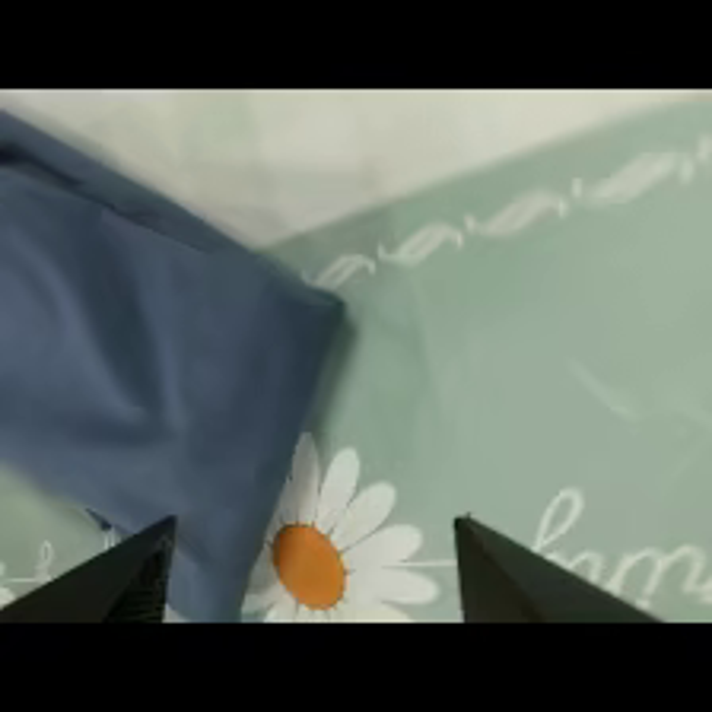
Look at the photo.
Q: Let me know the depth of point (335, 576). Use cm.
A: 32.0
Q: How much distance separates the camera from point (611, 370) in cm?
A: 23.7
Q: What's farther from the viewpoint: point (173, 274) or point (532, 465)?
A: point (173, 274)
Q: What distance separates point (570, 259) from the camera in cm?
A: 23.9
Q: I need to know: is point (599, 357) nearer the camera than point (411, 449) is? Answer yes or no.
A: yes
